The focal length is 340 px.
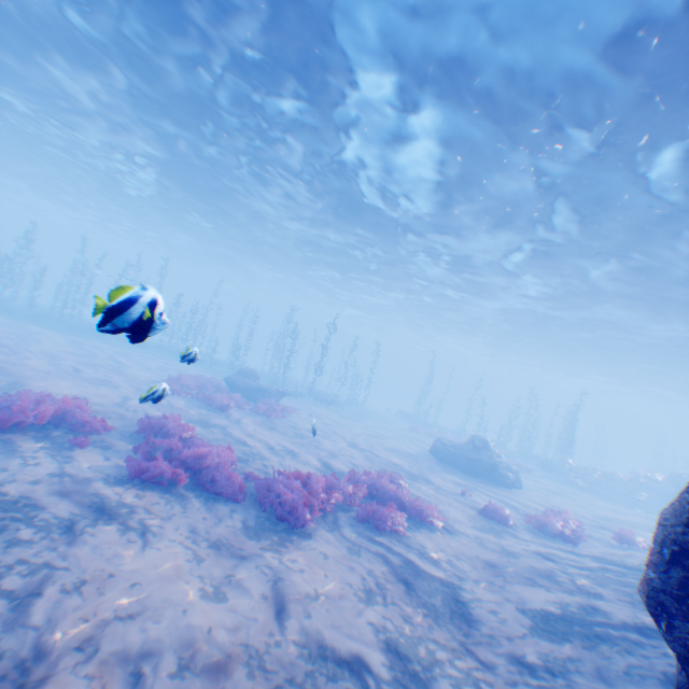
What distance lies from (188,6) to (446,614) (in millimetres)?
17003

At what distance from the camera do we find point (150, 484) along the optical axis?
23.7 feet

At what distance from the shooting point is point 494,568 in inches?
309

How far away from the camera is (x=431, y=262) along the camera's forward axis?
24.8 meters

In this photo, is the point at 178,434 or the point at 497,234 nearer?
the point at 178,434

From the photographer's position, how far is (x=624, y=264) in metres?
17.3

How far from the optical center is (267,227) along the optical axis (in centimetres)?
2823

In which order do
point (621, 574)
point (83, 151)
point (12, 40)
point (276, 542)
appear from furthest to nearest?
point (83, 151) > point (12, 40) > point (621, 574) > point (276, 542)

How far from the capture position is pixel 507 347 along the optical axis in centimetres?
4562

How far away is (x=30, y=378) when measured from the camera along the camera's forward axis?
1195 cm

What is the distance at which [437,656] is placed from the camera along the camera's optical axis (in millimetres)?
4859

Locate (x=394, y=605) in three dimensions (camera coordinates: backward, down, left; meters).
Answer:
(-5.77, 4.37, -0.84)

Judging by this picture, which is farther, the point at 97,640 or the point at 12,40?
the point at 12,40

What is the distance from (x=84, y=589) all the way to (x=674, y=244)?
70.2 feet

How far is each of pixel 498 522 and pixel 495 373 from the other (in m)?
70.7

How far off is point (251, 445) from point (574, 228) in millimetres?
16709

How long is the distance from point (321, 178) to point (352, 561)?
17.3m

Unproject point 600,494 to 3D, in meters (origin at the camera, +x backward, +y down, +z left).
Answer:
(-26.34, 11.48, -19.55)

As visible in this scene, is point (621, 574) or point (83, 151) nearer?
point (621, 574)

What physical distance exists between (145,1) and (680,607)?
18.1m

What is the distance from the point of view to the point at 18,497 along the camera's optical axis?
18.2ft

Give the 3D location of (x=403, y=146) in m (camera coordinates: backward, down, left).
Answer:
(-13.81, -7.92, -2.35)

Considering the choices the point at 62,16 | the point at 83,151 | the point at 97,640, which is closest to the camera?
the point at 97,640
